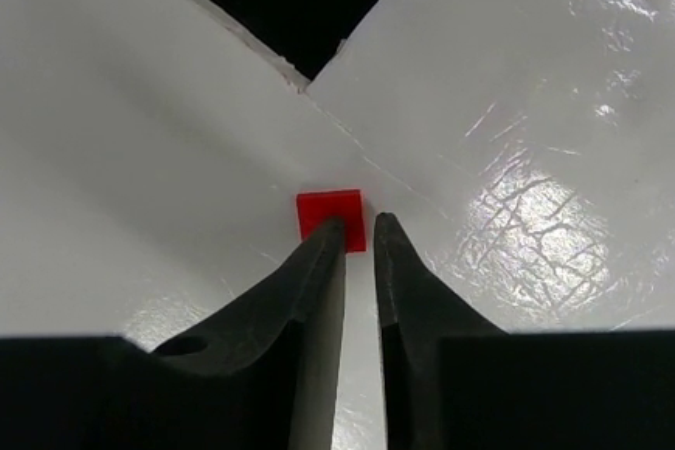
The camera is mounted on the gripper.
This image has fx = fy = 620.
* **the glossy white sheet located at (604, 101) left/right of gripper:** right
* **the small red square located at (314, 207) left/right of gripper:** left
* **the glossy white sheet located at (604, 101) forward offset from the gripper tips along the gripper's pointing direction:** 2.2 cm
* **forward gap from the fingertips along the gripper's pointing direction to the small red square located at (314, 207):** 0.7 cm
